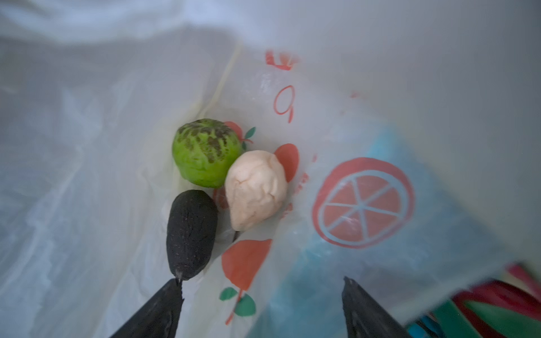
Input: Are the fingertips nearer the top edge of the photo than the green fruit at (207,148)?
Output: no
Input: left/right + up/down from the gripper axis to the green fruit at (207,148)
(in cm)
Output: left: 5.9 centimeters, up: 2.5 centimeters
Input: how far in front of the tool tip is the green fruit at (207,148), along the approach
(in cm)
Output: 12.0 centimeters
